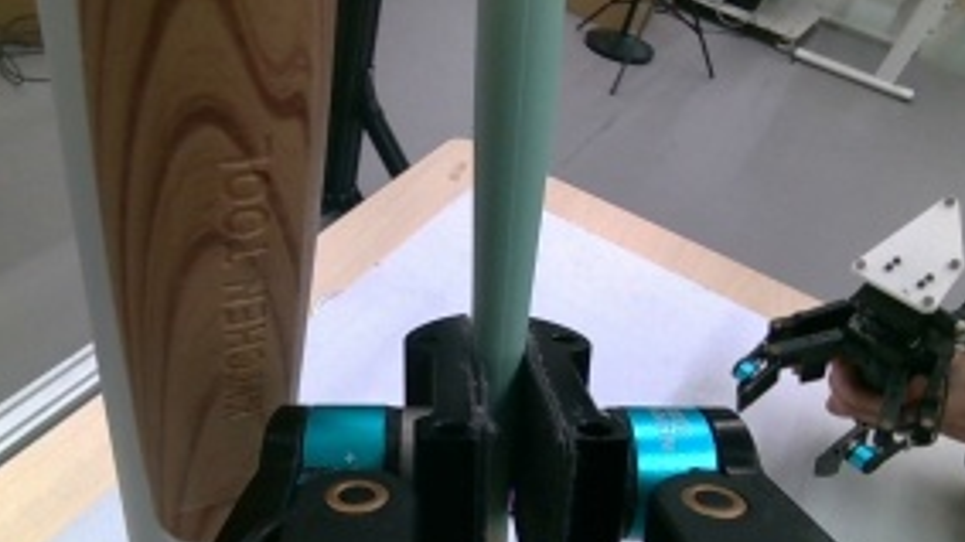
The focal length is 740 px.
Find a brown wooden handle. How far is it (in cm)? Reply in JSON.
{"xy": [206, 8], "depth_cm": 5.9}
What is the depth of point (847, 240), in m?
2.07
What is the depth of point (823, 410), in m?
0.62
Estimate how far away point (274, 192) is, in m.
0.07
